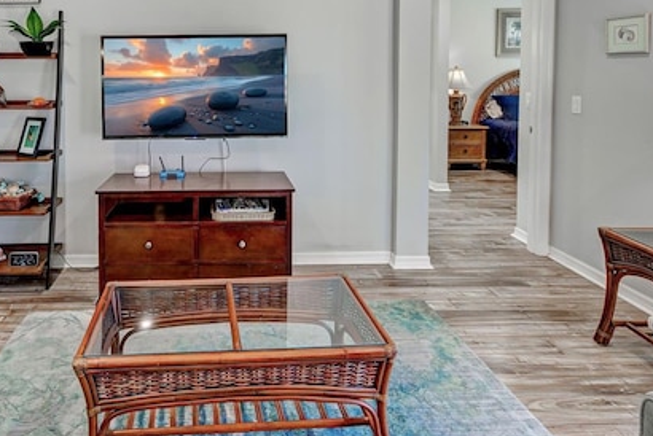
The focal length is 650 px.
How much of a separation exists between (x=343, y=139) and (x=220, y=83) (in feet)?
3.10

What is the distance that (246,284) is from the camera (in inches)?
105

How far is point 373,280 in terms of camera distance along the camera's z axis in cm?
418

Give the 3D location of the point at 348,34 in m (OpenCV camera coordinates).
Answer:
(0.14, -1.24, 4.31)

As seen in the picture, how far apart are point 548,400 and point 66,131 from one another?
3.22 m

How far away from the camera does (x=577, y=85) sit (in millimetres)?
4361

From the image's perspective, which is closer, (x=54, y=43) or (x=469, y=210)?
(x=54, y=43)

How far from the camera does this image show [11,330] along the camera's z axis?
10.4 feet

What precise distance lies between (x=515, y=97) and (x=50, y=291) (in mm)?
7792

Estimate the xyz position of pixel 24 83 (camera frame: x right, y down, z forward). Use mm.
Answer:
(-1979, -879, 4018)

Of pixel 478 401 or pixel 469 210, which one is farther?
pixel 469 210

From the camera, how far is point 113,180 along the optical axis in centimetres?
391

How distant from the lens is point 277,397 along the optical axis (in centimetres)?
199

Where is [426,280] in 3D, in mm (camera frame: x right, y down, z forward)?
(623, 394, 4232)

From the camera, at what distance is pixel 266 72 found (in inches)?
158

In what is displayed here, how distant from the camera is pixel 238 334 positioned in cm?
228

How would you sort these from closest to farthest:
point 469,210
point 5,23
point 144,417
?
point 144,417, point 5,23, point 469,210

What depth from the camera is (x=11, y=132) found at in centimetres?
407

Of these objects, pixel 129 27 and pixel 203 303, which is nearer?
pixel 203 303

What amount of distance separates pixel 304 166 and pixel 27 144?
1.84 m

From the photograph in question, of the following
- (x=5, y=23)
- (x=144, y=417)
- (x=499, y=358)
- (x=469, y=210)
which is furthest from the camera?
(x=469, y=210)

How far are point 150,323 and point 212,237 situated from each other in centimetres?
129

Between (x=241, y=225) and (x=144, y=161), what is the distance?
1.00 metres
